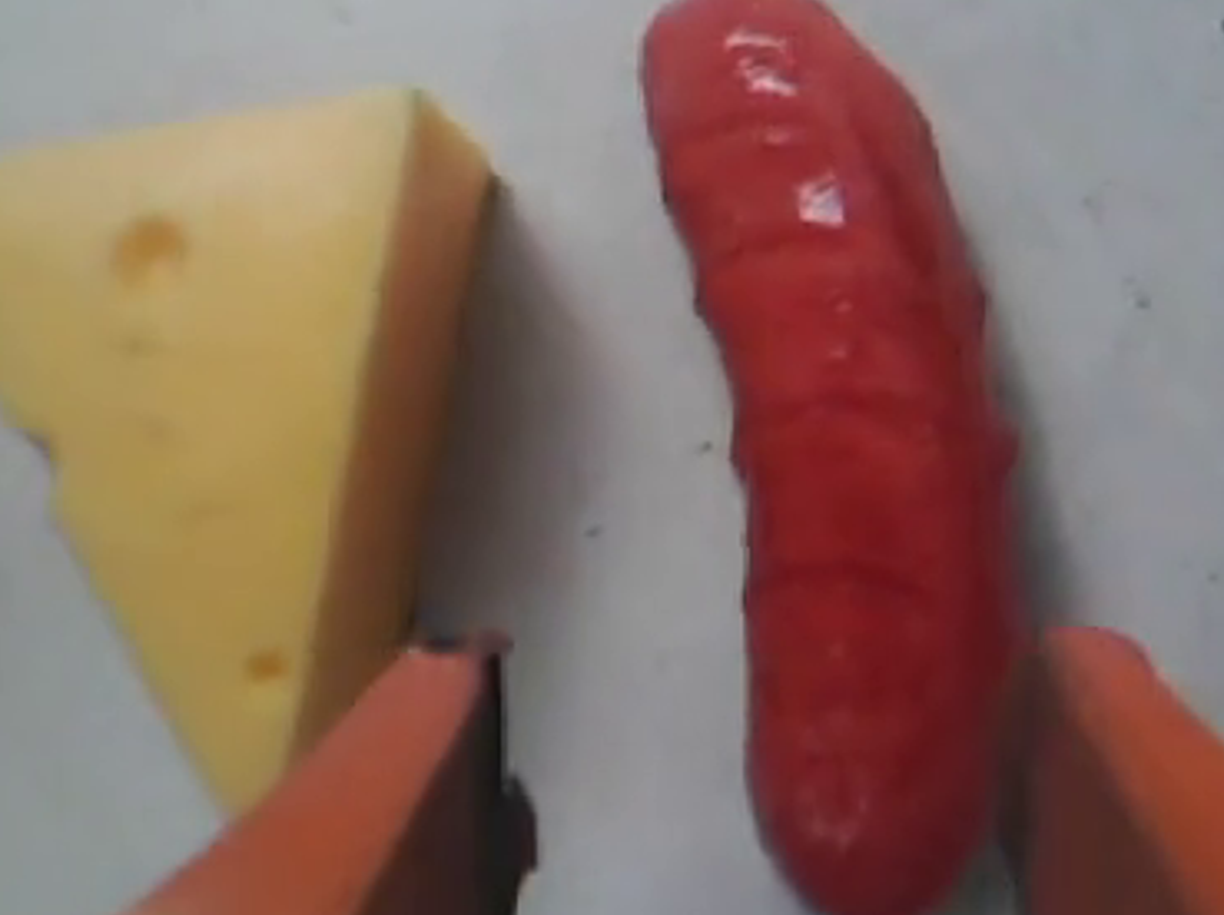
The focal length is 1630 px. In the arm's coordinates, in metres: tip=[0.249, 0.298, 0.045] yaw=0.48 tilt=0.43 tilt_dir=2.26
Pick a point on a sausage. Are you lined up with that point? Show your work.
Sausage: pixel (830, 488)
Where the gripper would land: (792, 684)
Gap right in the image ≈ 0.003 m
Gap up in the image ≈ 0.018 m
Image right, in the arm's axes = (cos(yaw), sin(yaw)) = (cos(0.48), sin(0.48)) = (0.887, 0.462)
Image up, in the arm's axes = (-sin(yaw), cos(yaw)) = (-0.462, 0.887)
Move = gap right * image right + gap up * image up = 0.003 * (0.887, 0.462) + 0.018 * (-0.462, 0.887) = (-0.006, 0.017) m
Goal = tip + move = (0.249, 0.298) + (-0.006, 0.017) = (0.243, 0.315) m
Length of the move = sqrt((-0.006)^2 + 0.017^2) = 0.018 m
Lined up (within 0.02 m)? 0.018 < 0.02, so yes
